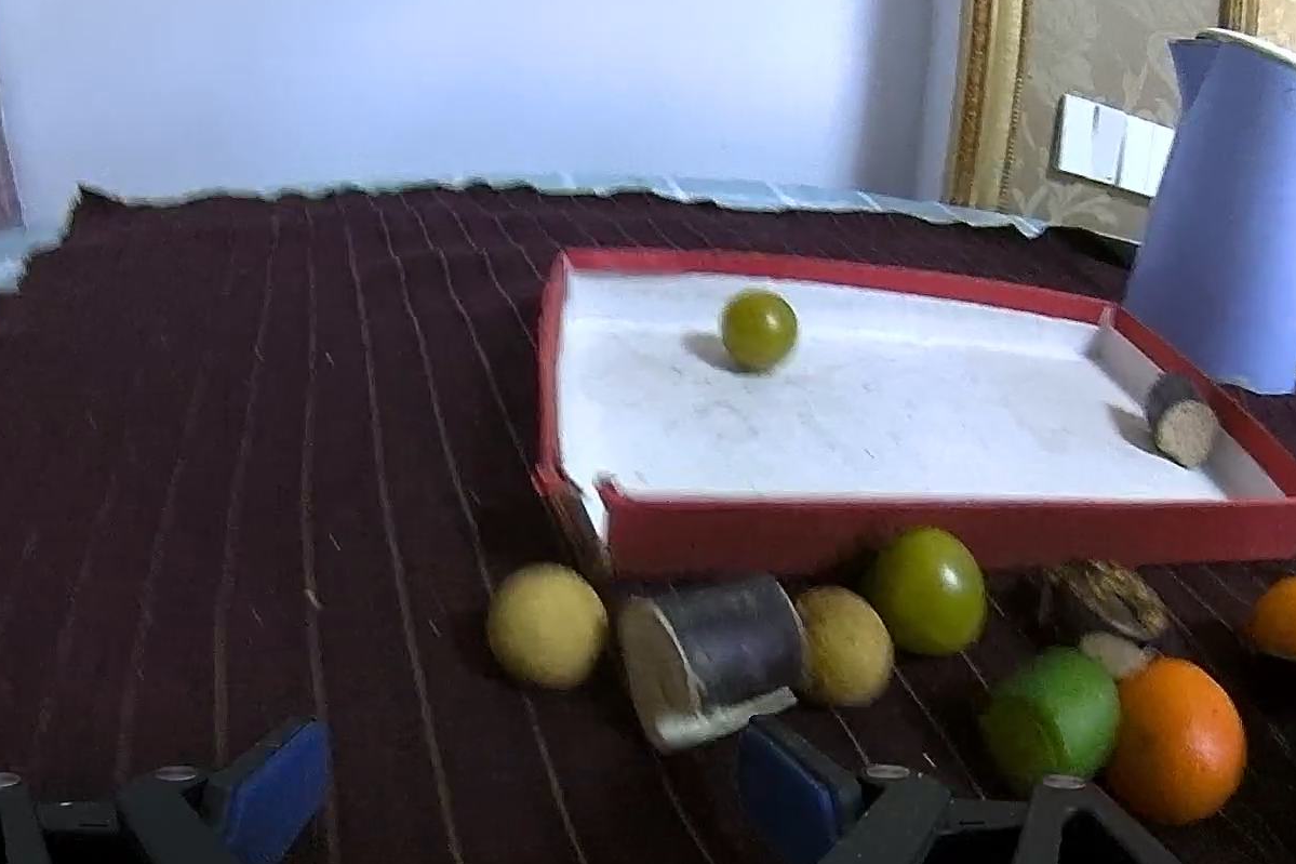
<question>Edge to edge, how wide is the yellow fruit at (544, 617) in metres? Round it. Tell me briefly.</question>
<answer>About 0.03 m across.</answer>
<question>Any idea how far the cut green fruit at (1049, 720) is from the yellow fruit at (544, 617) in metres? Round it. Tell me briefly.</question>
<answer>0.12 m</answer>
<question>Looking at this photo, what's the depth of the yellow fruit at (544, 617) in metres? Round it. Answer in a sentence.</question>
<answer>It's roughly 0.18 m from the lens.</answer>
